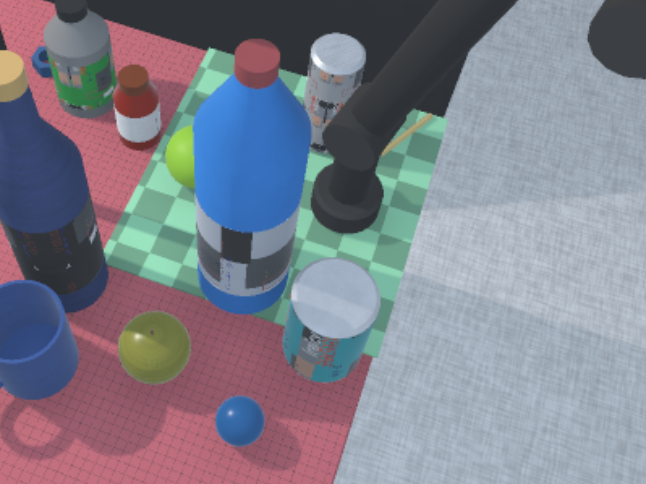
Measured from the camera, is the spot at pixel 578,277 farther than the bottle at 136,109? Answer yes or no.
yes
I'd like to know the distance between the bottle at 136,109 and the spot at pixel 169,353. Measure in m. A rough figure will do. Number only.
0.26
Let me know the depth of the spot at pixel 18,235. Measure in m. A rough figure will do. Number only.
0.64
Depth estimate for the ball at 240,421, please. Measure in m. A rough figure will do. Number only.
0.70
